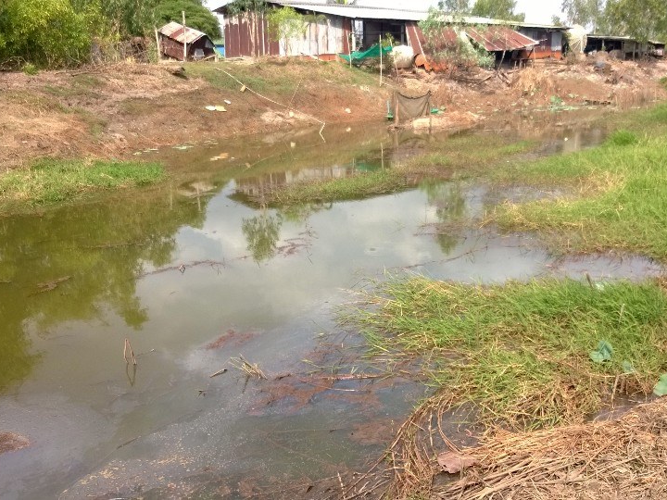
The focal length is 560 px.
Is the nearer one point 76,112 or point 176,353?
point 176,353

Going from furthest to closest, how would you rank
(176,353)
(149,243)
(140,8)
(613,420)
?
(140,8) > (149,243) > (176,353) > (613,420)

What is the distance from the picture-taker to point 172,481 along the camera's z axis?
3.73 metres

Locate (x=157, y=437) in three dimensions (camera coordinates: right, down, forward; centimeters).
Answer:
(-130, 139, 420)

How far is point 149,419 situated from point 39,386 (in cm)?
128

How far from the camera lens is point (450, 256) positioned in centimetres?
726

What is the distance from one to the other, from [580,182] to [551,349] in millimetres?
6326

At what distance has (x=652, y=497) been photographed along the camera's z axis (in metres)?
2.81

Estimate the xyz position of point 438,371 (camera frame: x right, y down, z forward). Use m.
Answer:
(0.87, 1.00, 4.54)

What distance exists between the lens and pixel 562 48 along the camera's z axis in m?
41.1

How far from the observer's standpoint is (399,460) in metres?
3.67

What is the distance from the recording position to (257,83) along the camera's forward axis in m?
22.6

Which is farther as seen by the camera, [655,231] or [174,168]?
[174,168]

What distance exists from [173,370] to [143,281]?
2350 mm

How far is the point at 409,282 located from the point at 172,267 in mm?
3340

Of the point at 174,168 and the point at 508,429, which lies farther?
the point at 174,168

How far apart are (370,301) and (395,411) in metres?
1.87

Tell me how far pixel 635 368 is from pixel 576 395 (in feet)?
1.87

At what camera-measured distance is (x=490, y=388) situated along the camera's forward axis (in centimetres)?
416

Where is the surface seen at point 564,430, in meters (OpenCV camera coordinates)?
(1.48, 1.16, 3.51)

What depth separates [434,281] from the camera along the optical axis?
6.09 meters

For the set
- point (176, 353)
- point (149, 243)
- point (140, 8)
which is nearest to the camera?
point (176, 353)

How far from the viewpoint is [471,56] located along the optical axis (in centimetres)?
2972
